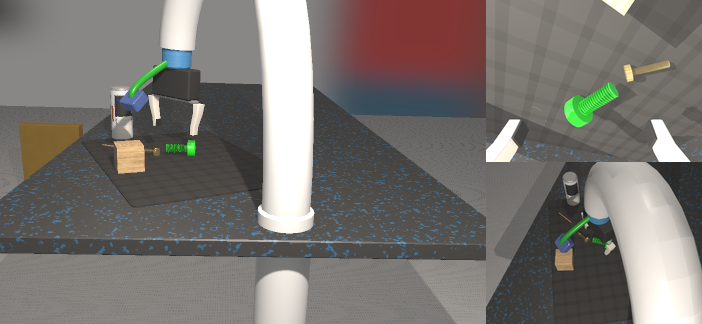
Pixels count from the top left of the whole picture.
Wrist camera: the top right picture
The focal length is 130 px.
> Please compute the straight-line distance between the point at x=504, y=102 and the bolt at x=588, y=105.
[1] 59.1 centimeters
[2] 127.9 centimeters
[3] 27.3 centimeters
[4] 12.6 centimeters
[4] 12.6 centimeters
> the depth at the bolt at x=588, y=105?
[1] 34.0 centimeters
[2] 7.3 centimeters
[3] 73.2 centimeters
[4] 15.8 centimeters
[4] 15.8 centimeters
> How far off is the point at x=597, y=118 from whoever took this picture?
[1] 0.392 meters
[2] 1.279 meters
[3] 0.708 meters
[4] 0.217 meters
[4] 0.217 meters
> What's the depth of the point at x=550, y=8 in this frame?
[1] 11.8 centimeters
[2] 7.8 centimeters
[1] 11.8 centimeters
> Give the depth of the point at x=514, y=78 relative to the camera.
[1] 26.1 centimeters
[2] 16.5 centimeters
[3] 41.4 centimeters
[2] 16.5 centimeters
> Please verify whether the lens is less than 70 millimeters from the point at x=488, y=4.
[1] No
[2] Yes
[1] No
